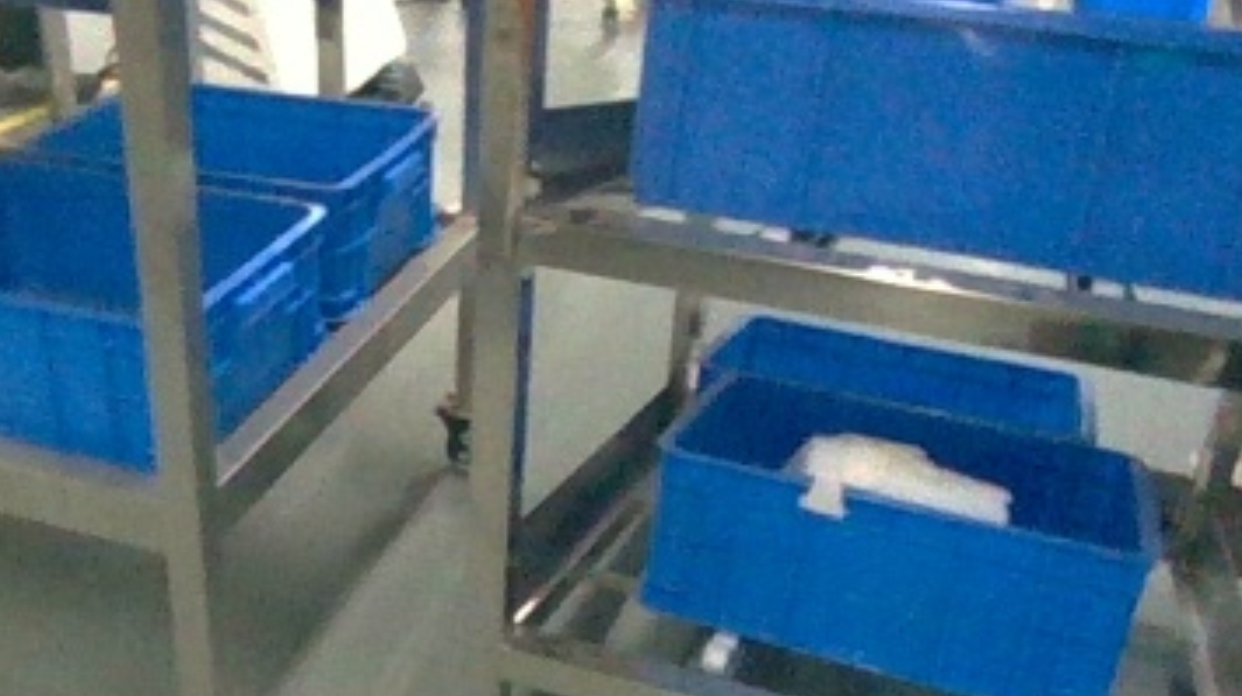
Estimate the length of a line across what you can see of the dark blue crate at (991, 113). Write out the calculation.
True size ≈ 17.1 cm
Opposite edges: (974, 255), (1005, 8)
Apparent size = √((1005 - 974)² + (255 - 8)²) = 249 px
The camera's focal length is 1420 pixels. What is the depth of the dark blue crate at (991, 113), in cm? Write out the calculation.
Distance = focal length × true size / apparent size = 1420 × 17.1 / 249 = 97.5 cm
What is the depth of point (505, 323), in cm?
114.5
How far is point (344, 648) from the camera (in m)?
1.729
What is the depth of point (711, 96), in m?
1.069
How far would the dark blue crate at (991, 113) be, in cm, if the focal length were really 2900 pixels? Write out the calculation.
Distance = focal length × true size / apparent size = 2900 × 17.1 / 249 = 199.2 cm
